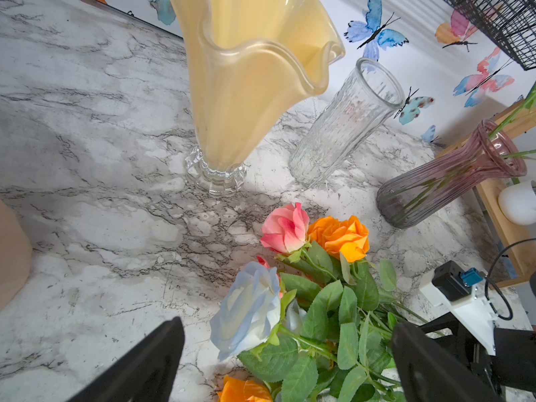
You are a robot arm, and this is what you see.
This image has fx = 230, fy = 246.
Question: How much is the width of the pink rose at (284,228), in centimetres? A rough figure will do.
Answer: 5 centimetres

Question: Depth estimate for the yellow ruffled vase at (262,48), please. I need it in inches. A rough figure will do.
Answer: 6 inches

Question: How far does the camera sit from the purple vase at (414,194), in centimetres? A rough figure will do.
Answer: 41 centimetres

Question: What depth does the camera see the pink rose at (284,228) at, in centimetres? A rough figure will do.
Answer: 26 centimetres

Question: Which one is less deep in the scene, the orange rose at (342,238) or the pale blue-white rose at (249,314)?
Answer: the pale blue-white rose

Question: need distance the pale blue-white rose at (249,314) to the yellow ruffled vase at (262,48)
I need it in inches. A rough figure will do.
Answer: 7 inches

